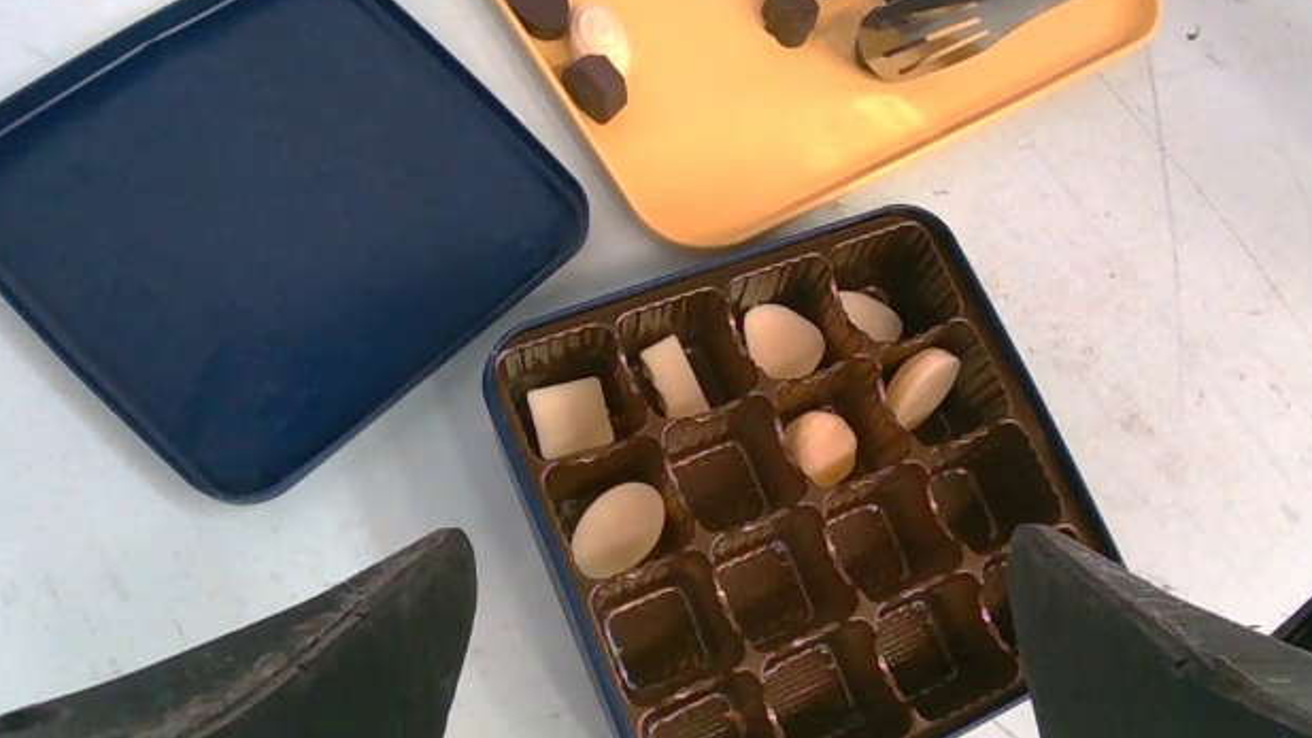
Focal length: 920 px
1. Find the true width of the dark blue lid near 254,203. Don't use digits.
Nineteen centimetres
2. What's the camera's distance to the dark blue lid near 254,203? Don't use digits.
Thirty-six centimetres
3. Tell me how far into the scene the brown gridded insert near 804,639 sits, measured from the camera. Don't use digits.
Thirty-two centimetres
